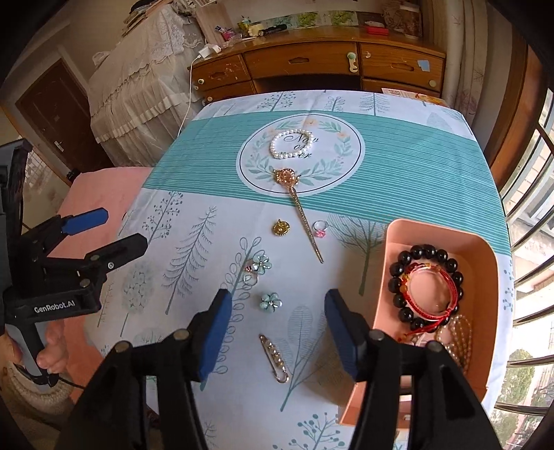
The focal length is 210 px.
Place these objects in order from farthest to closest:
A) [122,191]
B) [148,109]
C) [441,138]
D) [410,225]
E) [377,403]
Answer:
[148,109]
[122,191]
[441,138]
[410,225]
[377,403]

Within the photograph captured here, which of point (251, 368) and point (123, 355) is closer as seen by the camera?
point (123, 355)

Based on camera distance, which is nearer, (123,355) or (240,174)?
(123,355)

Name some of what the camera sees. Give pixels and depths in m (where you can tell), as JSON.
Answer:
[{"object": "black bead bracelet", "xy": [426, 250]}, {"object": "gold pearl clip", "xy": [275, 356], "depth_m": 0.180}, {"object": "pink-stone ring", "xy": [320, 228]}, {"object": "blue flower earring", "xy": [271, 300], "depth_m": 0.212}, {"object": "pearl bracelet", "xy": [293, 143]}, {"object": "gold hairpin", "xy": [301, 211], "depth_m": 0.245}]

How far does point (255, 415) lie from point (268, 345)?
8.1cm

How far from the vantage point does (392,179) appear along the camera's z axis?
24.0cm

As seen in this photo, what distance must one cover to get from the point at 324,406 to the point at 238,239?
0.697 ft

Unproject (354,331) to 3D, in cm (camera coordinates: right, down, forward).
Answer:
(3.2, 3.9, 7.9)

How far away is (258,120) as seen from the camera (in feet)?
1.238

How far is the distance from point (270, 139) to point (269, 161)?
0.060 metres

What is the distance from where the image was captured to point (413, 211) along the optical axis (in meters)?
0.213

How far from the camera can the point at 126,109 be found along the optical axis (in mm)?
997

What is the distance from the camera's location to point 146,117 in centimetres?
103.0

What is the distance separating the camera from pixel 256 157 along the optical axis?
1.053 feet

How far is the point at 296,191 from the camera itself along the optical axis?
0.853 ft

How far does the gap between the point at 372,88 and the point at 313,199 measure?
750mm

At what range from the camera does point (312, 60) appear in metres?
0.615

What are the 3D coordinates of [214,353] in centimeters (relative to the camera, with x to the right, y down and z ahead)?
(-2.8, 5.1, 8.1)
